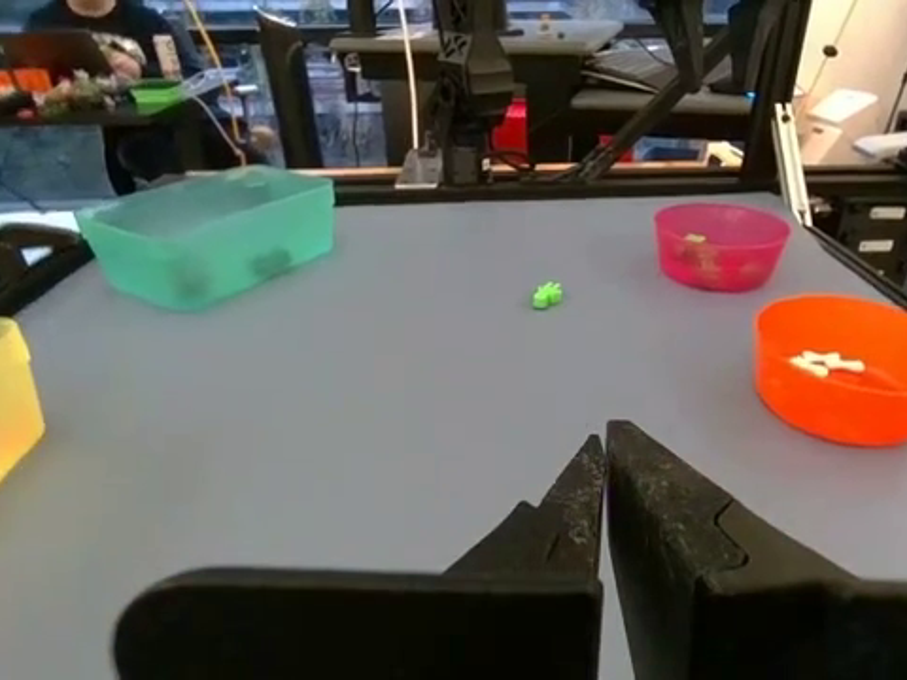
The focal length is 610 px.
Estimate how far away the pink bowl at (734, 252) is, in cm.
49.8
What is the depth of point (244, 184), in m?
0.63
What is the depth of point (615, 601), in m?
0.26
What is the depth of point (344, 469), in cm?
33.3
